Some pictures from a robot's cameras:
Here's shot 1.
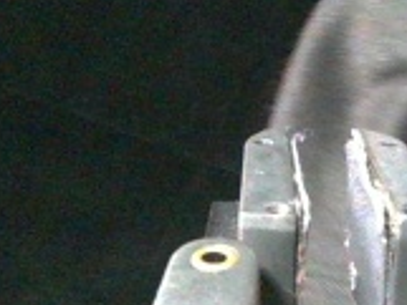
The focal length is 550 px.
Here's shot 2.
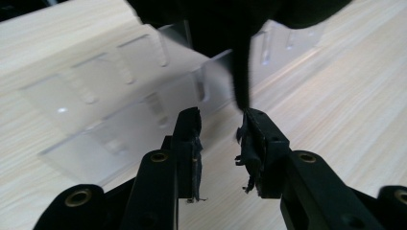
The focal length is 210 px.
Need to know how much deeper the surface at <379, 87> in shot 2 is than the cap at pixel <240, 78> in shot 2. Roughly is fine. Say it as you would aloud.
six centimetres
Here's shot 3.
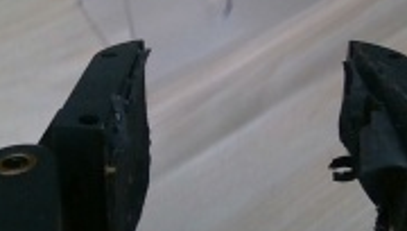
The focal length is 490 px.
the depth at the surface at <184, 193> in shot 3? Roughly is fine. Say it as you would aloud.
nineteen centimetres
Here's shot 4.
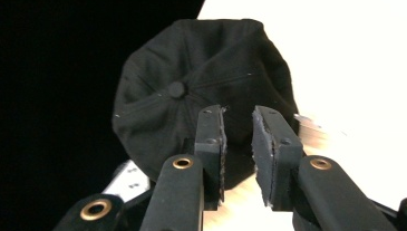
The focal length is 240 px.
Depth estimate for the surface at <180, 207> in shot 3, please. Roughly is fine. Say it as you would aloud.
eighteen centimetres
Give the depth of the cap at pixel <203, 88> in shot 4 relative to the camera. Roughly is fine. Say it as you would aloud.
twenty-five centimetres
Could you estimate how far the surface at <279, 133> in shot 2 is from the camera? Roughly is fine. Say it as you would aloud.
eight centimetres
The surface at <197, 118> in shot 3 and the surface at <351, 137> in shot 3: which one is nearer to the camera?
the surface at <351, 137> in shot 3
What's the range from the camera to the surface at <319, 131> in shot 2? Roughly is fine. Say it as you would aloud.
nineteen centimetres
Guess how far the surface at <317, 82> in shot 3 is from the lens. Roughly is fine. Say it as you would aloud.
twenty-one centimetres
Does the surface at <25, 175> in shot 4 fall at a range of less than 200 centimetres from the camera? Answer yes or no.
yes
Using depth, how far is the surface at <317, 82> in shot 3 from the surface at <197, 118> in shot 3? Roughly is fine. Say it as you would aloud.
five centimetres
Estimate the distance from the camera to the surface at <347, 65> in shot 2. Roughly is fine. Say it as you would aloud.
twenty-four centimetres
